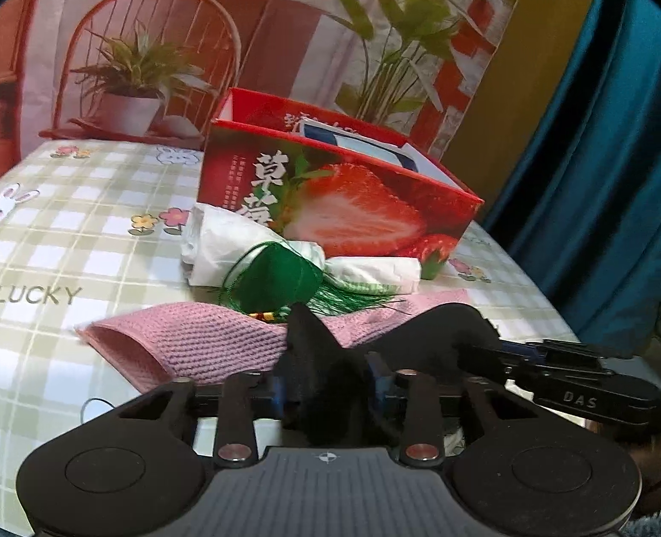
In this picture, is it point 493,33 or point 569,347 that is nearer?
point 569,347

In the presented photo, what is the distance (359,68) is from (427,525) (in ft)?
2.25

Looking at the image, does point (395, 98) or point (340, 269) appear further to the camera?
point (395, 98)

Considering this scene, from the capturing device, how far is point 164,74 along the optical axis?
1.580 feet

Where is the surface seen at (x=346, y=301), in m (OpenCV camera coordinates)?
(0.016, 0.033, 0.313)

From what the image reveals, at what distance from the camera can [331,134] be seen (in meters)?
0.38

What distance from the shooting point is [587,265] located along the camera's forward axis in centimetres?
49.2

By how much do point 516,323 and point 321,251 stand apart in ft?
1.02

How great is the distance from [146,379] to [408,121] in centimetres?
68.5

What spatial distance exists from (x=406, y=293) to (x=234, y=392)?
272mm

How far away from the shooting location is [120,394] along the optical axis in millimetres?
161

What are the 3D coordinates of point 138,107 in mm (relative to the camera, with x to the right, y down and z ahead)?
(-389, -334, 507)

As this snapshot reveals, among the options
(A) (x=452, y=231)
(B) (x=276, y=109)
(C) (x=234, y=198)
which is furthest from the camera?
(B) (x=276, y=109)

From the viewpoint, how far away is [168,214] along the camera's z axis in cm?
32.5

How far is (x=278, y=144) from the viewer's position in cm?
25.6

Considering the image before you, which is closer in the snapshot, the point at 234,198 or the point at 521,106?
the point at 234,198

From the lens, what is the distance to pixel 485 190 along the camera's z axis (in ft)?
2.71

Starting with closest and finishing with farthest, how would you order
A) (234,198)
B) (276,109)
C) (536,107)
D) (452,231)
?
1. (234,198)
2. (452,231)
3. (276,109)
4. (536,107)

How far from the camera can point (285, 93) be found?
569 mm

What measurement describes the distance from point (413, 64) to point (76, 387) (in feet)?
2.41

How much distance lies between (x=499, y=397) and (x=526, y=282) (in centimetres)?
58.0

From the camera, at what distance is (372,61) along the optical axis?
550 millimetres

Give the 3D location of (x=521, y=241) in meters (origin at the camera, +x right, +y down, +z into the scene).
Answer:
(0.552, -0.083, 0.808)
